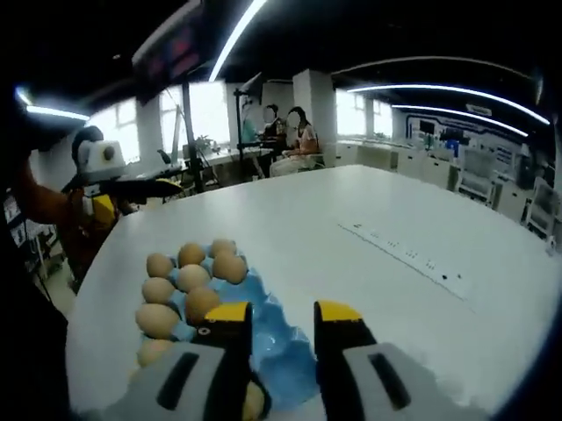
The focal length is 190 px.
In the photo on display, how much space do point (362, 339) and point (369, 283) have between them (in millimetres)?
167

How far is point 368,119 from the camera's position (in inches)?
204.48

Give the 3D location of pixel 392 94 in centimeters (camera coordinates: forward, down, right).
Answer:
(442.7, -416.5, 368.6)

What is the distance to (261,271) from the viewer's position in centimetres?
24.8

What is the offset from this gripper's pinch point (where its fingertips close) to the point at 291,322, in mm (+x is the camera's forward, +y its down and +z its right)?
(43, 56, -3)

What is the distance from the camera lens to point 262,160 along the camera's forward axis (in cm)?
216.2

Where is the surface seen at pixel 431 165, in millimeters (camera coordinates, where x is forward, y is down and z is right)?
(1621, -615, 1773)

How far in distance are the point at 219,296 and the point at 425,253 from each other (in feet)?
1.03

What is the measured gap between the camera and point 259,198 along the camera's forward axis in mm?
523

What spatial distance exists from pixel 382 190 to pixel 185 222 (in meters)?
0.58

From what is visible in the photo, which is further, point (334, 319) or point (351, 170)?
point (351, 170)

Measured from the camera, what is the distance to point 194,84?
294.8 cm

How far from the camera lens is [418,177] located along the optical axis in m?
1.84

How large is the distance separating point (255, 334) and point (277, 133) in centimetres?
259.5

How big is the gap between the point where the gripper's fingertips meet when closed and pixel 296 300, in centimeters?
8.2

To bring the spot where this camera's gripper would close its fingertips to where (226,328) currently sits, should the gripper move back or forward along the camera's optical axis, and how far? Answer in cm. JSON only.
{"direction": "back", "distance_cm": 5.1}

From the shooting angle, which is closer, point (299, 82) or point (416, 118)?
point (299, 82)

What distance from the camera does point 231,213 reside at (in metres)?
0.44

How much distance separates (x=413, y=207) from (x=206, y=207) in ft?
1.87

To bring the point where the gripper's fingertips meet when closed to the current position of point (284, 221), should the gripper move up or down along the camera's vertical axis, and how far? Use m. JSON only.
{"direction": "up", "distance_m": 0.045}

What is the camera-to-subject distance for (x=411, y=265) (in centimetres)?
22.3

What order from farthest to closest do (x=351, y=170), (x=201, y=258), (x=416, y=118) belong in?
(x=416, y=118), (x=351, y=170), (x=201, y=258)

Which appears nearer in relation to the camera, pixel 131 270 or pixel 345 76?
pixel 131 270

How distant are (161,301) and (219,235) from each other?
20.6cm

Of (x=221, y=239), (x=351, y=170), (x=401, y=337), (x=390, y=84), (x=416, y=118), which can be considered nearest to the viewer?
(x=401, y=337)

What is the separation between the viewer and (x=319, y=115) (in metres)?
3.65

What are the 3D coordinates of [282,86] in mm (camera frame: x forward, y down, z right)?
(3986, -3439, -34)
